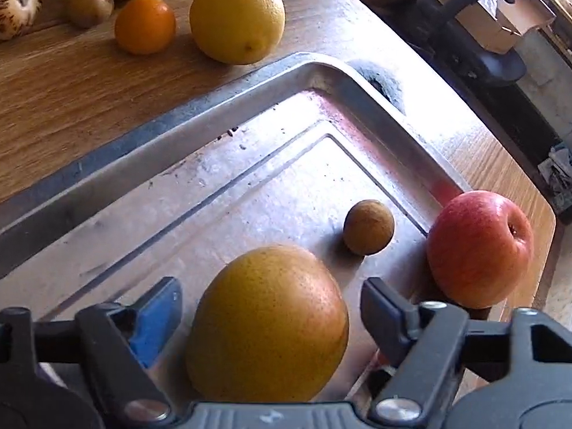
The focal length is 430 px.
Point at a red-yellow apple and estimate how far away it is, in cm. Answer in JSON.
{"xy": [479, 248], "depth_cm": 19.8}
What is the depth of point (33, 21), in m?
0.194
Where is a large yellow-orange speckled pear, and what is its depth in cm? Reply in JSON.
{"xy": [268, 325], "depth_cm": 11.3}
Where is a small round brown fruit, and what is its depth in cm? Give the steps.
Pixel: (368, 228)
Endpoints: (355, 255), (381, 202)
Apparent span = sqrt((381 - 355)^2 + (255 - 202)^2) = 59 px
Actual span: about 3.0 cm
Depth = focal length * actual span / apparent span = 430 * 3.0 / 59 = 21.9 cm
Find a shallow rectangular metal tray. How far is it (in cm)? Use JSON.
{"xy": [130, 140], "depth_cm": 18.2}
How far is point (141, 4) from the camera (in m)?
0.213
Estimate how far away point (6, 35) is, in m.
0.183
